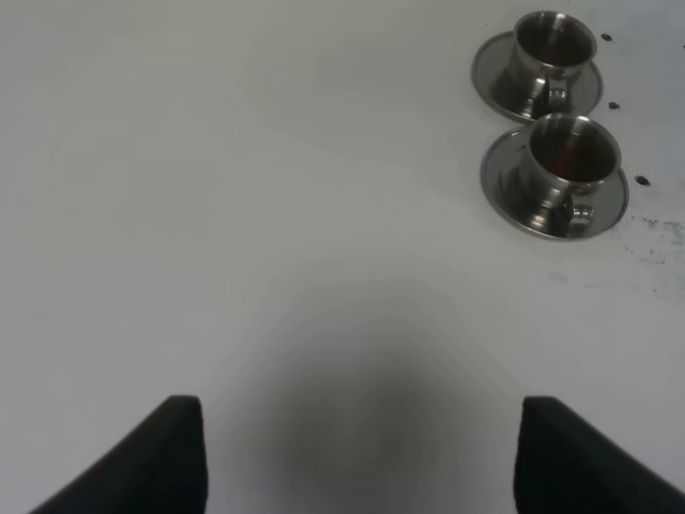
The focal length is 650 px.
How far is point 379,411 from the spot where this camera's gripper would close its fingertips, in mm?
268

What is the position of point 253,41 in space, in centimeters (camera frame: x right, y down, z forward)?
(-8.2, -18.9, 56.3)

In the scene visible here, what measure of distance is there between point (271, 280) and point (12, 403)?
0.542 ft

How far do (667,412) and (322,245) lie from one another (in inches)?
9.47

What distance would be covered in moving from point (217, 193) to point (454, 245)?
0.173m

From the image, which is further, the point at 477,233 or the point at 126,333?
the point at 477,233

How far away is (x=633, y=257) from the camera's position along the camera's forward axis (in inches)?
18.28

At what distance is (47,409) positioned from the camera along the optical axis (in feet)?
1.212

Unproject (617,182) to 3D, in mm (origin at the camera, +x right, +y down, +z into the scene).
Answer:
(201, -59, 490)

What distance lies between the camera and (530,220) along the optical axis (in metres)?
0.462

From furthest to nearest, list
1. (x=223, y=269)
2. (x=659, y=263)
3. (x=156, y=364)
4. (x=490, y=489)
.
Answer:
(x=659, y=263) → (x=223, y=269) → (x=156, y=364) → (x=490, y=489)

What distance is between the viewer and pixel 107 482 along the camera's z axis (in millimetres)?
87

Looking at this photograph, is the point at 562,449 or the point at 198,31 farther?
the point at 198,31

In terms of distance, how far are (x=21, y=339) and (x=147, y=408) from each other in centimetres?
9.0

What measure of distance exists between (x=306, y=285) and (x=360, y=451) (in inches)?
4.52

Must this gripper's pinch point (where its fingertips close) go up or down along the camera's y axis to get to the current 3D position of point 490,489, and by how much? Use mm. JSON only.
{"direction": "down", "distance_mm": 96}

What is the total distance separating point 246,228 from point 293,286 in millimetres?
57

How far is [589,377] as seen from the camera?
409mm

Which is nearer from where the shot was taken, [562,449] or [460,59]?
[562,449]

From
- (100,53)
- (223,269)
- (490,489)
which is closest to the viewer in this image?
(490,489)

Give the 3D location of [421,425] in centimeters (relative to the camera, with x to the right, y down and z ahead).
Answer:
(4.3, 9.6, 38.2)

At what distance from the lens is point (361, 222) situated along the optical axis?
0.463 meters

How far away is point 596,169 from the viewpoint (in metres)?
0.444

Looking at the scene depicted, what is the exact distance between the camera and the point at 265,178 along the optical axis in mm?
478

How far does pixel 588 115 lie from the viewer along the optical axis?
535mm

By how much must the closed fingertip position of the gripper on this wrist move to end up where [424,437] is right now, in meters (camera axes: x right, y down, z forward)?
(0.041, 0.072, 0.254)

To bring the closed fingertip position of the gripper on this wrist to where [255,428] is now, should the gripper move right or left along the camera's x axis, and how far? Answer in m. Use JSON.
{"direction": "left", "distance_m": 0.057}
